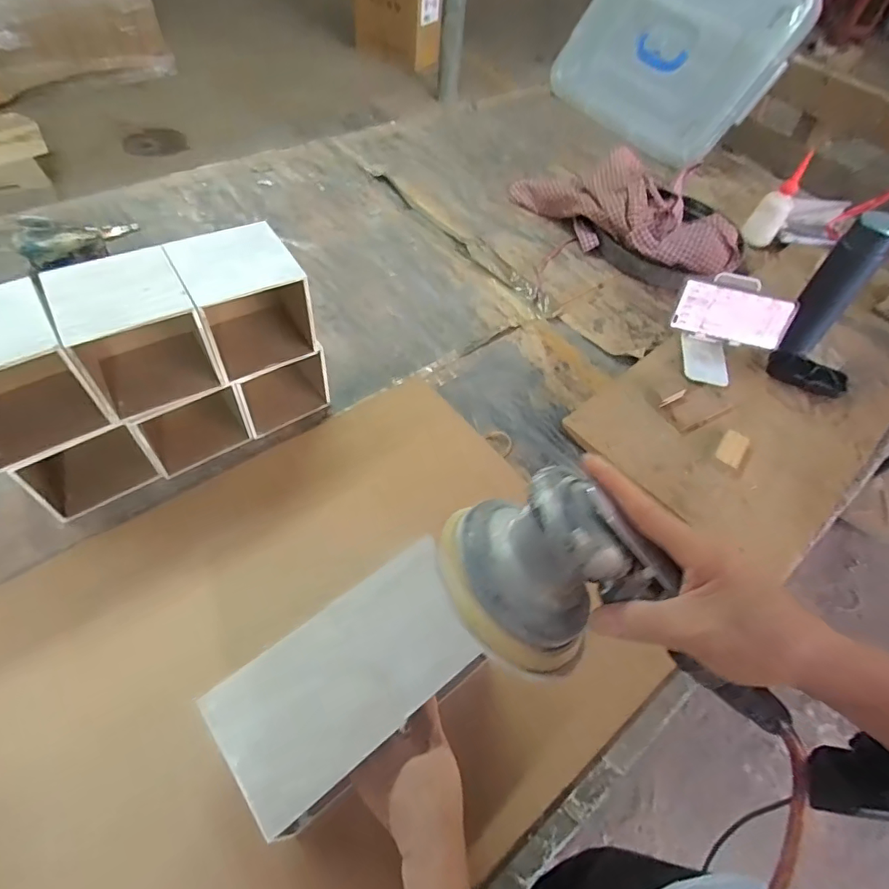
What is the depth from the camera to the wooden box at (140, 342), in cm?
51.5
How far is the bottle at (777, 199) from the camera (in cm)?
100.2
